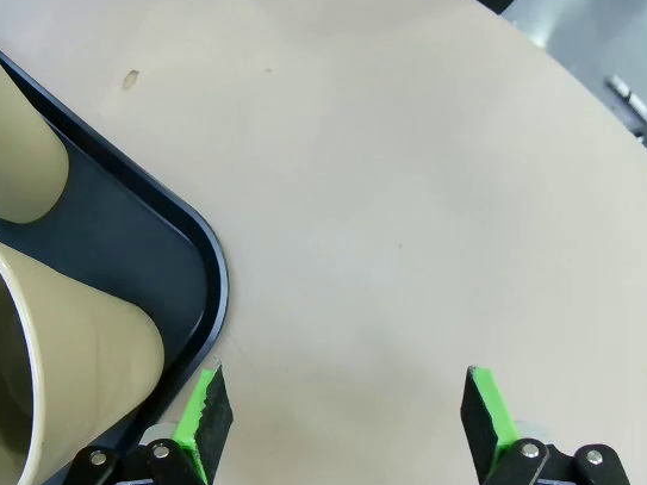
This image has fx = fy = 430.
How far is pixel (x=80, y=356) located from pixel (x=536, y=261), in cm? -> Just about 27.1 centimetres.
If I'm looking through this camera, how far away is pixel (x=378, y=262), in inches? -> Close to 10.2 inches.
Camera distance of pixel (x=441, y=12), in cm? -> It's 30.5 centimetres away.
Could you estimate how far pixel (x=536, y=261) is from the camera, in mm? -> 272 millimetres from the camera.
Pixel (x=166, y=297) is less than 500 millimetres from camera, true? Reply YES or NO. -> YES
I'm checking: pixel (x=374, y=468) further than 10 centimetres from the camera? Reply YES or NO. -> YES
